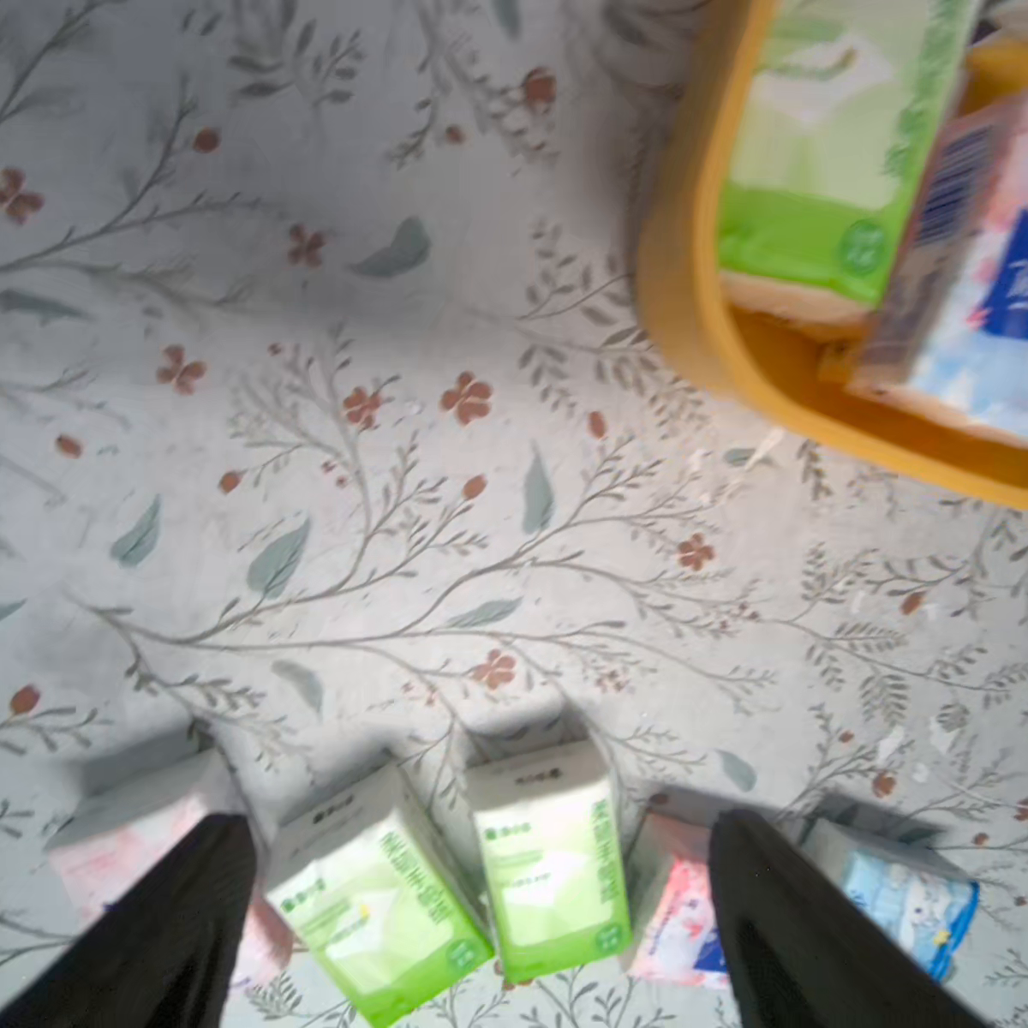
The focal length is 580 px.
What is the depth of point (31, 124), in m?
0.17
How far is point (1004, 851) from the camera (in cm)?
27.3
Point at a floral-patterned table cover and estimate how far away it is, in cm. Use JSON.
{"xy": [173, 419], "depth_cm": 18.7}
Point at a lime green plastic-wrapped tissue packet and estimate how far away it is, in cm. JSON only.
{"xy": [367, 887], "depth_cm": 19.5}
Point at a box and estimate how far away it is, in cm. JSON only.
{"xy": [544, 797], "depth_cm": 20.1}
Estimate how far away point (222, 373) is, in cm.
18.7
